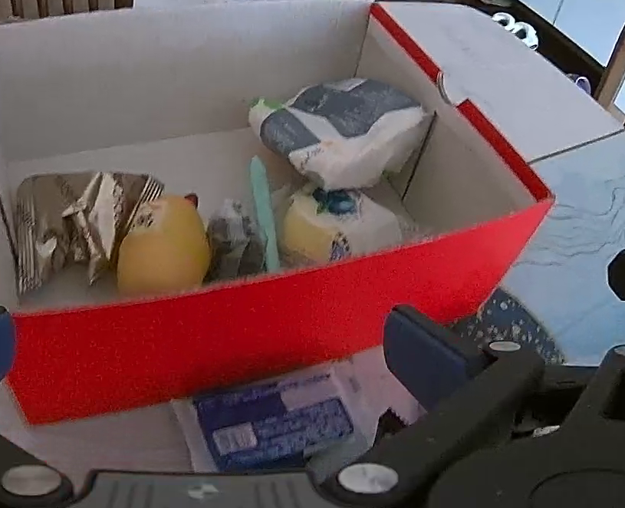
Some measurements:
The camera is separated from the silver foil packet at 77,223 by 290 millimeters.
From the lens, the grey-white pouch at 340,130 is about 358 millimeters away.
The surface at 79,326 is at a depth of 195 millimeters.
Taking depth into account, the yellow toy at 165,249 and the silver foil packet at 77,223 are 53 millimeters apart.
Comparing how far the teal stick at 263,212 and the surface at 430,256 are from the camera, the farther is the teal stick at 263,212.
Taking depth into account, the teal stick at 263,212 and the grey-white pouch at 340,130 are 72 millimeters apart.
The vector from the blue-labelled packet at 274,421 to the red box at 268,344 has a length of 43 millimeters.
